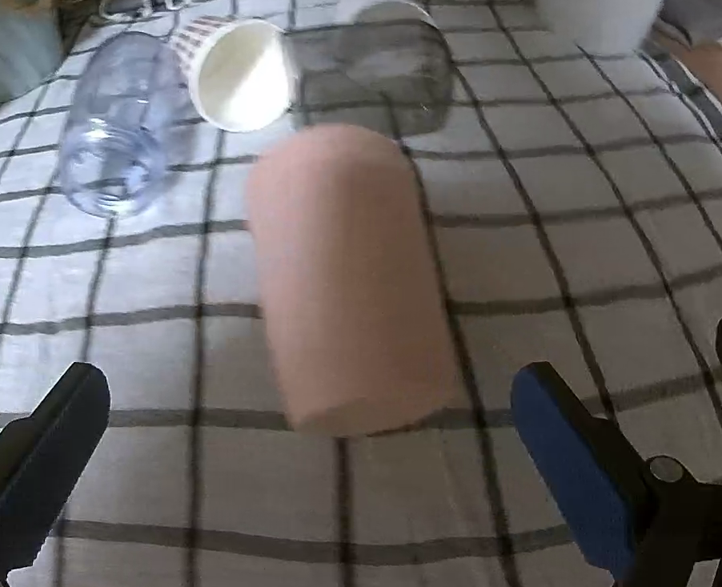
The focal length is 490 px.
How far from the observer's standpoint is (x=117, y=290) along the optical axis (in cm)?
23.2

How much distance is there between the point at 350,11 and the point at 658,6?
0.897 ft

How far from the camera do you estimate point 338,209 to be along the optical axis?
16.9 cm

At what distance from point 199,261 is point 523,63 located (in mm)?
276

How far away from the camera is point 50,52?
0.359m

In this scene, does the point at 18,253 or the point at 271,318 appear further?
the point at 18,253

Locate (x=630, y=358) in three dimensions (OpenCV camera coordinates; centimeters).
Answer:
(12.4, 3.3, 20.1)

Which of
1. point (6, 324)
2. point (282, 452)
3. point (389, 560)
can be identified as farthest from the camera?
point (6, 324)

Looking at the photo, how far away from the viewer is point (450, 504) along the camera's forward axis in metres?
0.174

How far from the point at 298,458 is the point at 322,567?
0.149ft

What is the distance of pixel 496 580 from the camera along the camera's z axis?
15.6cm

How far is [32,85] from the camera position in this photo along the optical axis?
358 millimetres

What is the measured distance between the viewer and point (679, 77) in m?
0.316

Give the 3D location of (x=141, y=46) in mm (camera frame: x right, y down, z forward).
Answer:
(-140, -157, 264)

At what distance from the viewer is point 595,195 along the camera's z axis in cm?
25.5

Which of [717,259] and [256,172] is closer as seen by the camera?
[256,172]

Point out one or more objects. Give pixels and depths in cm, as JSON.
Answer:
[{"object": "checked cloth", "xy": [596, 180], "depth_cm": 26.2}]

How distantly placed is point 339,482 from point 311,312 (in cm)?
7.1
